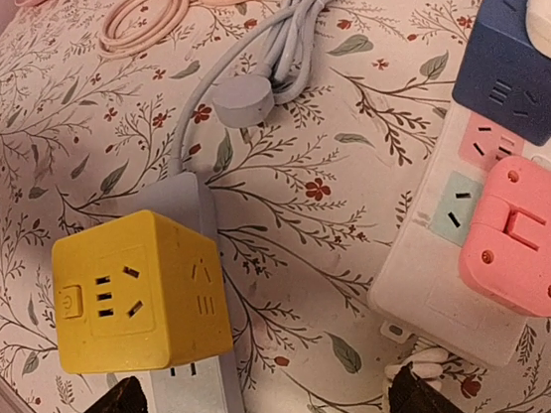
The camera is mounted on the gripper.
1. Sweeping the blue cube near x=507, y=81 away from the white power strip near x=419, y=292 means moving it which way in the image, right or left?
right
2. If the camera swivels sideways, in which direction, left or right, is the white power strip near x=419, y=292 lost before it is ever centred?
left
